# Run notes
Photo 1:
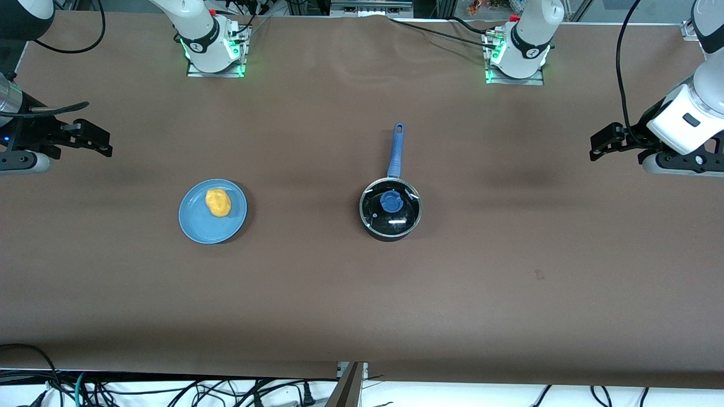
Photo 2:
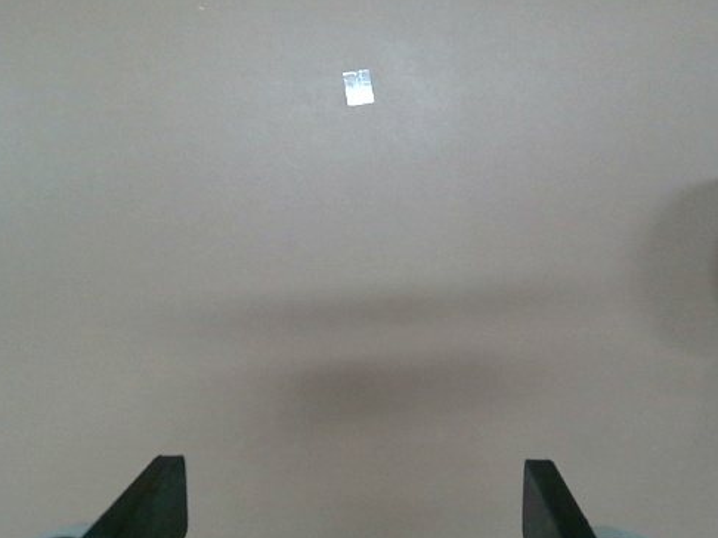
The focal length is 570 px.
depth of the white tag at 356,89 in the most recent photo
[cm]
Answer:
53.0 cm.
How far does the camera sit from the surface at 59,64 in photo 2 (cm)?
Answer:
54.2 cm.
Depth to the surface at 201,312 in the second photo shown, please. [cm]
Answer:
57.0 cm.
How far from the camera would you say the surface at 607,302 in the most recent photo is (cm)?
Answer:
54.7 cm.
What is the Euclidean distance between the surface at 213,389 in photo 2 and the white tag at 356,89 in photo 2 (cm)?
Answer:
32.4 cm.
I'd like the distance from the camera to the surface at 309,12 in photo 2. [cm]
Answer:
52.2 cm.
